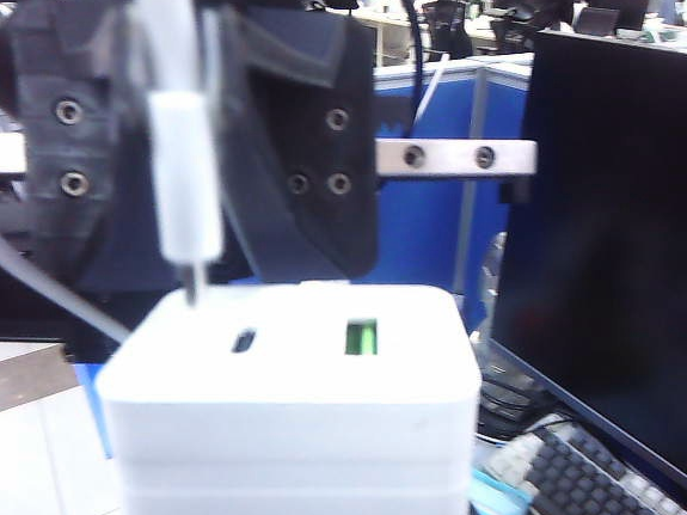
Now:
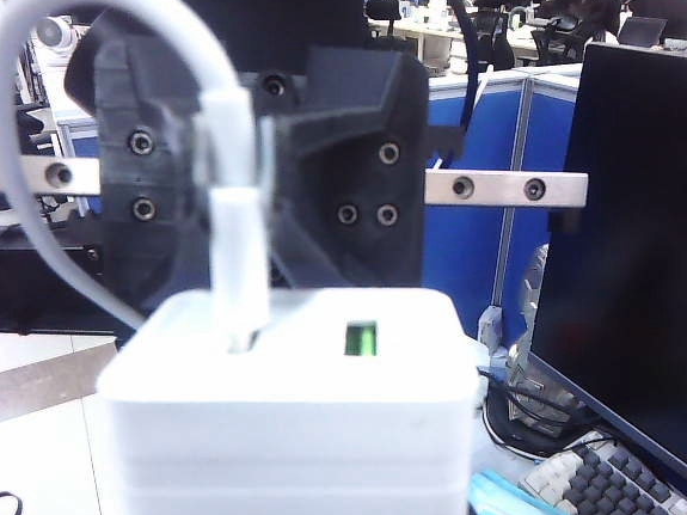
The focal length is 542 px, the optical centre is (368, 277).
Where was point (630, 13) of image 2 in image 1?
[585, 4]
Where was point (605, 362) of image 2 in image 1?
[562, 346]
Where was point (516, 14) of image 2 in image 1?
[474, 5]
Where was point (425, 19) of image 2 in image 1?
[385, 9]
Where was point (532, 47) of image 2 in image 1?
[490, 37]
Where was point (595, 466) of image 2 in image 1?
[555, 448]
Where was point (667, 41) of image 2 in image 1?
[619, 31]
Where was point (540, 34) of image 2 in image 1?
[498, 24]
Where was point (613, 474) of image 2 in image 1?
[572, 455]
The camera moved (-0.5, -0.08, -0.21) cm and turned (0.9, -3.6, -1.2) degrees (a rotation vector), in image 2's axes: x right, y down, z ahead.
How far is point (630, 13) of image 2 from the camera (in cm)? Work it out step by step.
In image 1: (585, 4)
Lens distortion: small
Corrected for the turn = (585, 4) rotated by (-0.9, 3.6, 1.2) degrees = (629, 12)
Disparity in x = 629 - 630 = -1 px, too small to triangulate
Depth by eye ≈ 270.3 cm
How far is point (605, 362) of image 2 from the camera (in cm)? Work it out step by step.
In image 1: (562, 346)
Lens distortion: small
Corrected for the turn = (562, 346) rotated by (-0.9, 3.6, 1.2) degrees = (600, 361)
Disparity in x = 600 - 605 = -5 px, too small to triangulate
Depth by eye ≈ 56.4 cm
